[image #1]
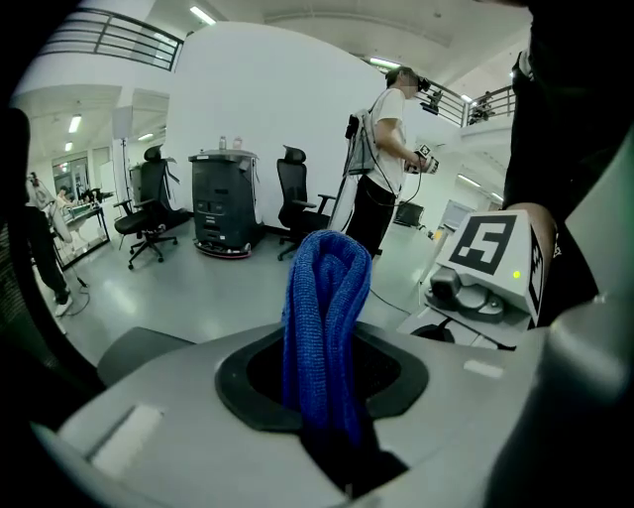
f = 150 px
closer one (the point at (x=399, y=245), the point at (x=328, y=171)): the point at (x=328, y=171)
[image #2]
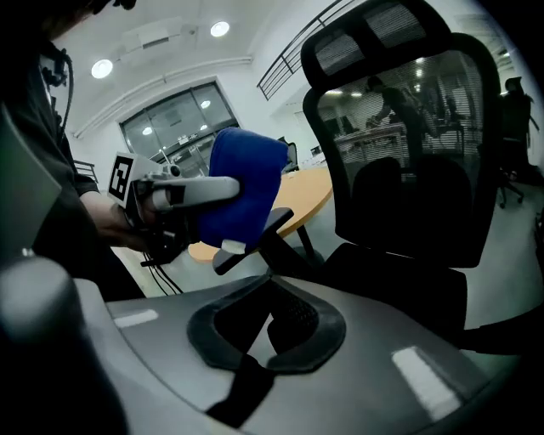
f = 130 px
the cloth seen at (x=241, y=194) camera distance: 0.14 m
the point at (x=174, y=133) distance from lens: 3.05 m
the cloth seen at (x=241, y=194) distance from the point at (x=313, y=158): 5.92 m
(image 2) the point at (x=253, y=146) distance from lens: 0.13 m
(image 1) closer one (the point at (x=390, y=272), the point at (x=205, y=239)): the point at (x=205, y=239)
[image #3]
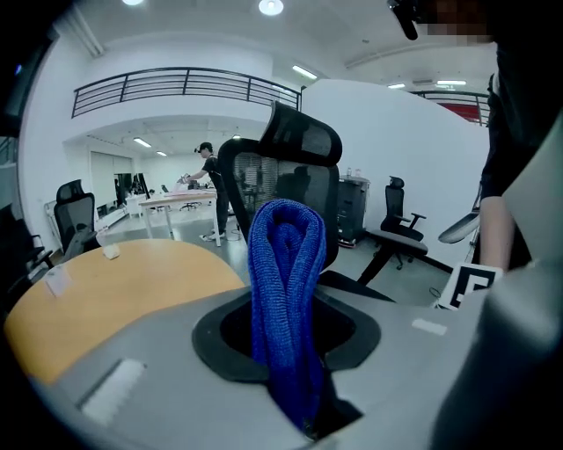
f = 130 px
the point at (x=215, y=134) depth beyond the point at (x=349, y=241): 1.53 m
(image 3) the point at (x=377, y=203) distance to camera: 2.06 m
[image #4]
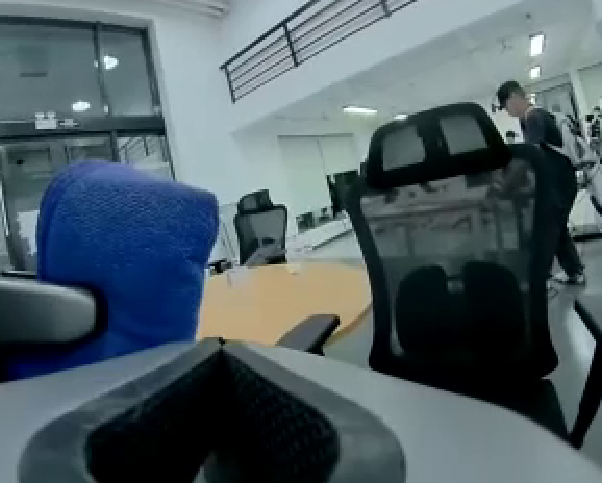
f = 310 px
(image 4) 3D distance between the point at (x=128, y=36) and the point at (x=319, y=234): 5.54 m
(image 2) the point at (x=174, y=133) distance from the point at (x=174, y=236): 4.78 m
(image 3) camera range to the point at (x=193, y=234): 2.21 m
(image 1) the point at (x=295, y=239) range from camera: 1.82 m
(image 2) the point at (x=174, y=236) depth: 0.14 m
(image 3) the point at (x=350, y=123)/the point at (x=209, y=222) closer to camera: the point at (x=350, y=123)
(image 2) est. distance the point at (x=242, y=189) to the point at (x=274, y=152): 0.05 m
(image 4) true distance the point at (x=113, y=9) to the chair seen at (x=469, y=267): 5.54 m
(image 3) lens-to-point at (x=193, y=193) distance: 1.61 m
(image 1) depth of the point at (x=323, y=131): 1.47 m
